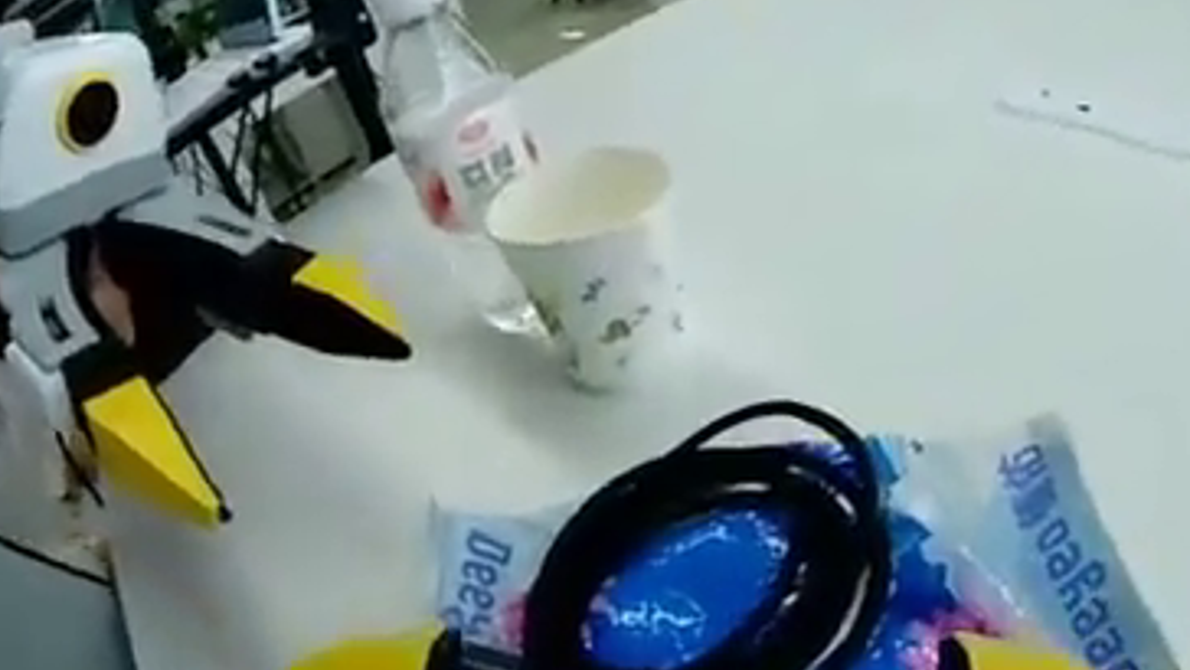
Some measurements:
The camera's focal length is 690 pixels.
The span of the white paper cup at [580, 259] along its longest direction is 94 millimeters.
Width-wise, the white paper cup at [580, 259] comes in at 55 millimeters.
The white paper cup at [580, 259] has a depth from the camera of 233 millimeters.
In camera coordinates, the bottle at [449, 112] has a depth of 258 millimeters.
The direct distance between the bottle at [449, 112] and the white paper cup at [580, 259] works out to 92 millimeters.
